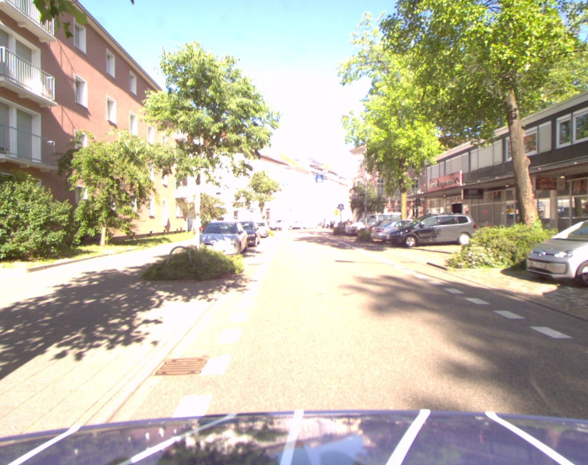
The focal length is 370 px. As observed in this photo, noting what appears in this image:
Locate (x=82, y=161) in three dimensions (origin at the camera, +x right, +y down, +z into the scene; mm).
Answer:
(-8835, -2966, 15674)

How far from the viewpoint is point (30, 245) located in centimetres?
1137

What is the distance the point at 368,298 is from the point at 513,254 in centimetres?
568

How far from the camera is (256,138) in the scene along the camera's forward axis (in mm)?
9793

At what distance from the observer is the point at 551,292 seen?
8146mm

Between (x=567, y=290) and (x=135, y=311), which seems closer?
(x=135, y=311)

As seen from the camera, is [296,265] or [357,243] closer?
[296,265]

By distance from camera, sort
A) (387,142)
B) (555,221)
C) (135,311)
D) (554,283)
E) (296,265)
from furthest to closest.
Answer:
(387,142), (555,221), (296,265), (554,283), (135,311)

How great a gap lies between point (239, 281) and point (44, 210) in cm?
690

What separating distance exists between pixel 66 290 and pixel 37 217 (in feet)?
14.0

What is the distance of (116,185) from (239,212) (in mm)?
39065

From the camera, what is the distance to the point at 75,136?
731 inches

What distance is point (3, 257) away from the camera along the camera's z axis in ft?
39.4

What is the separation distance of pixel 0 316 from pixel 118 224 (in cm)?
1211

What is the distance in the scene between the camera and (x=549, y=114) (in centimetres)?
1966

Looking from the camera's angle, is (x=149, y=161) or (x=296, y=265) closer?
(x=149, y=161)

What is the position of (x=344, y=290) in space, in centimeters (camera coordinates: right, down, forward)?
(117, 132, 860)

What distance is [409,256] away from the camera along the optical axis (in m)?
16.2

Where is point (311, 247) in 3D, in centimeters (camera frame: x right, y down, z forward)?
(97, 83, 2017)

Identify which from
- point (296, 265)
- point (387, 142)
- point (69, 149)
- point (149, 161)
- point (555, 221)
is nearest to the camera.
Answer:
point (149, 161)

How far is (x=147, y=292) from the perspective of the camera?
28.8ft

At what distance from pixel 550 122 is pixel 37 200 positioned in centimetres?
2378

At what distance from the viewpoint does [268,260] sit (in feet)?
49.6
